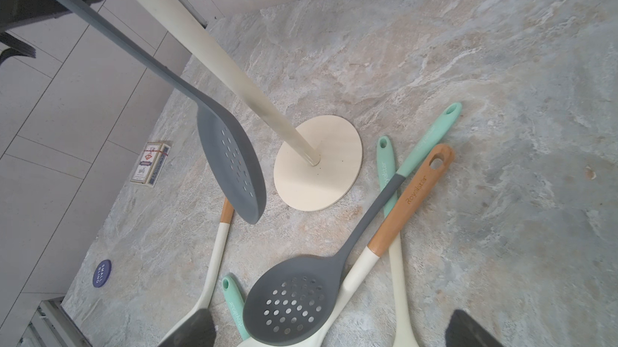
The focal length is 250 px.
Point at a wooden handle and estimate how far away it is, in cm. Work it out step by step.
Position in the image: (427, 175)
Edge pixels: (373, 252), (449, 146)
Size in the image = sqrt((449 - 373)^2 + (252 - 146)^2) = 130 px
Actual size: about 12.7 cm
Depth = focal length * actual size / size in the image = 250 * 12.7 / 130 = 24.4 cm
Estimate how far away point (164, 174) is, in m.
0.527
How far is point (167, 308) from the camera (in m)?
0.393
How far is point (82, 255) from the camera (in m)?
0.599
